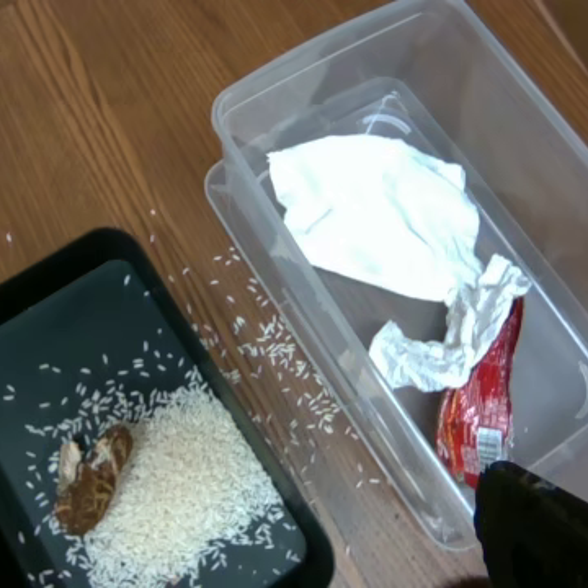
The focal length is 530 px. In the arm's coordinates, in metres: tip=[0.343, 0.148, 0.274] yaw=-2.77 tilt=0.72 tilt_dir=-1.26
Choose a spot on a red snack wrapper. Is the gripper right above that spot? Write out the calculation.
Red snack wrapper: at (474, 427)
Spot straight below the gripper: (202, 450)
Error right in the picture ≈ 0.184 m
Error up in the picture ≈ 0.016 m
Picture right, in the arm's axes = (cos(yaw), sin(yaw)) = (cos(-2.77), sin(-2.77)) = (-0.932, -0.363)
Picture up, in the arm's axes = (-sin(yaw), cos(yaw)) = (0.363, -0.932)
Move = error right × picture right + error up × picture up = 0.184 × (-0.932, -0.363) + 0.016 × (0.363, -0.932) = (-0.166, -0.082) m
New position = tip + move = (0.343, 0.148) + (-0.166, -0.082) = (0.177, 0.066) m
Length of the move = √((-0.166)² + (-0.082)²) = 0.185 m
Lined up (within 0.02 m)? 0.185 ≥ 0.02, so no
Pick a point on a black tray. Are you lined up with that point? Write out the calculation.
Black tray: at (64, 316)
Spot straight below the gripper: (202, 450)
Error right in the picture ≈ -0.102 m
Error up in the picture ≈ 0.092 m
Picture right, in the arm's axes = (cos(yaw), sin(yaw)) = (cos(-2.77), sin(-2.77)) = (-0.932, -0.363)
Picture up, in the arm's axes = (-sin(yaw), cos(yaw)) = (0.363, -0.932)
Move = error right × picture right + error up × picture up = -0.102 × (-0.932, -0.363) + 0.092 × (0.363, -0.932) = (0.128, -0.049) m
New position = tip + move = (0.343, 0.148) + (0.128, -0.049) = (0.471, 0.099) m
Length of the move = √(0.128² + (-0.049)²) = 0.137 m
Lined up (within 0.02 m)? 0.137 ≥ 0.02, so no
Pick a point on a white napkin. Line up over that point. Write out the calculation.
White napkin: at (383, 214)
Spot straight below the gripper: (202, 450)
Error right in the picture ≈ 0.129 m
Error up in the picture ≈ 0.168 m
Picture right, in the arm's axes = (cos(yaw), sin(yaw)) = (cos(-2.77), sin(-2.77)) = (-0.932, -0.363)
Picture up, in the arm's axes = (-sin(yaw), cos(yaw)) = (0.363, -0.932)
Move = error right × picture right + error up × picture up = 0.129 × (-0.932, -0.363) + 0.168 × (0.363, -0.932) = (-0.059, -0.203) m
New position = tip + move = (0.343, 0.148) + (-0.059, -0.203) = (0.284, -0.055) m
Length of the move = √((-0.059)² + (-0.203)²) = 0.211 m
Already lined up (within 0.02 m)? 0.211 ≥ 0.02, so no
